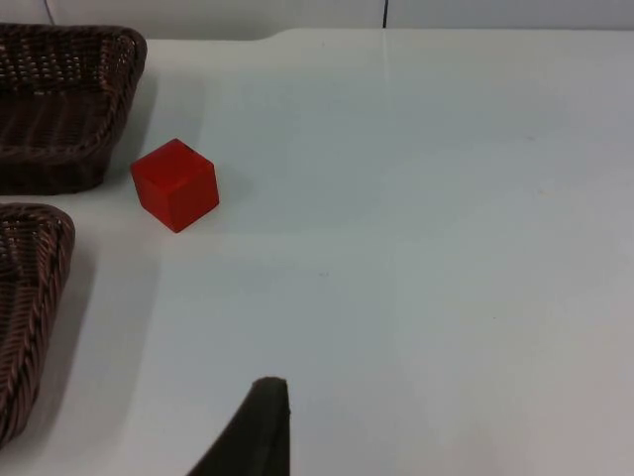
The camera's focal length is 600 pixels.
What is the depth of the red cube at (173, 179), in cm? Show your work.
Real size ≈ 6.5 cm
Edges: (154, 151), (198, 217)
Size in the image = sqrt((198 - 154)^2 + (217 - 151)^2) = 79 px
Distance = focal length * real size / size in the image = 600 * 6.5 / 79 = 49.4 cm
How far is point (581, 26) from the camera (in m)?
0.73
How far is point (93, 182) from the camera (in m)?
0.54
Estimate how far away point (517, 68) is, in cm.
67.4
